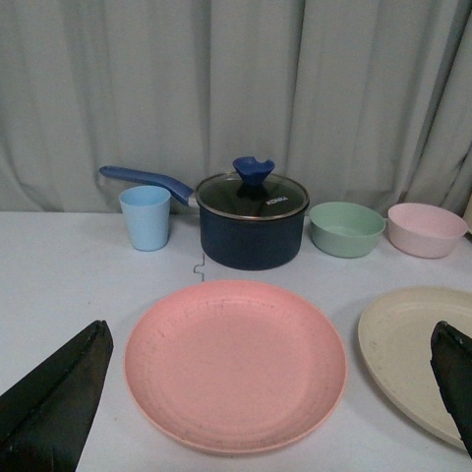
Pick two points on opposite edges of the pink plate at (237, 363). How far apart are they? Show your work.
True size ≈ 22.0 cm
Opposite edges: (125, 367), (346, 367)
Size in pixels = 346 - 125 = 221 px
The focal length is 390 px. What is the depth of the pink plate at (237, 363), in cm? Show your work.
Distance from the camera = focal length · true size / size in pixels = 390 · 22.0 / 221 = 38.8 cm
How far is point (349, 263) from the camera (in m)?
0.603
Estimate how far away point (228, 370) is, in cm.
41.4
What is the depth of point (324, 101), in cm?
58.4
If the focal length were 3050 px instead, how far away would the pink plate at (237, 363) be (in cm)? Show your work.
Distance from the camera = focal length · true size / size in pixels = 3050 · 22.0 / 221 = 303.6 cm
